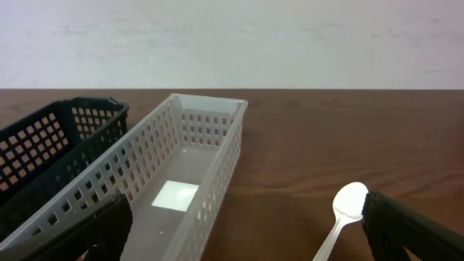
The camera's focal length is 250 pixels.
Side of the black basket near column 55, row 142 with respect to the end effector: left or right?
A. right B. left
B. left
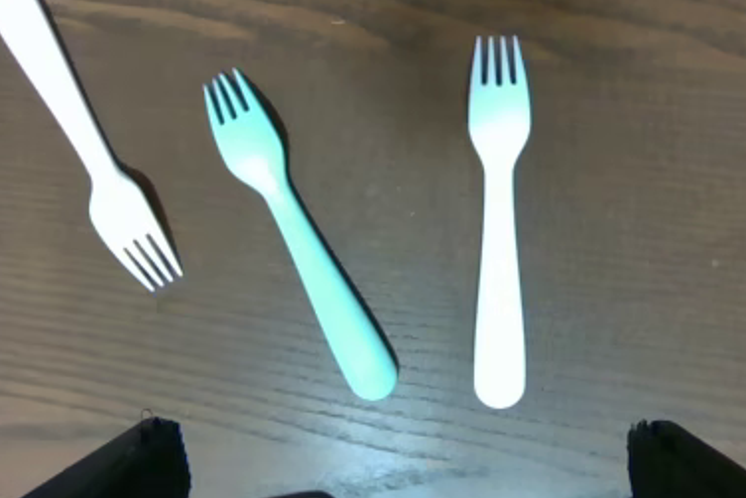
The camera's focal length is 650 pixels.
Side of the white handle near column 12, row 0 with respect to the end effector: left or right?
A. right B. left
B. left
